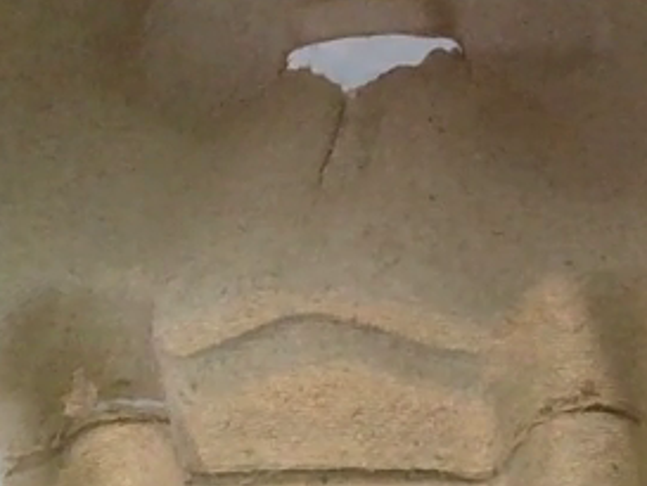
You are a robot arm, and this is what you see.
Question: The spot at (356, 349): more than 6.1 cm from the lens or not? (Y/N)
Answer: Y

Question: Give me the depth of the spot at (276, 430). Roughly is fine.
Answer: 9 cm

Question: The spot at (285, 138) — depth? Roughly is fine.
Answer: 10 cm

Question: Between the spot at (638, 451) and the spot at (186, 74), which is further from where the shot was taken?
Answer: The spot at (186, 74)

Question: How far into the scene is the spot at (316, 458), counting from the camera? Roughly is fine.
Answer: 9 cm

